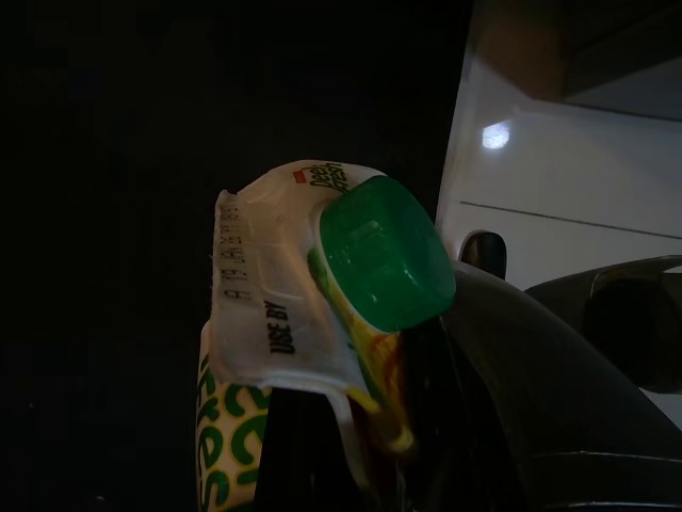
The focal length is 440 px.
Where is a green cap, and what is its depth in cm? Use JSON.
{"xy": [382, 245], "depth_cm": 6.7}
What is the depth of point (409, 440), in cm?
6.7
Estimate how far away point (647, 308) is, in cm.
27.9
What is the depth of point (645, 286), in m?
0.282
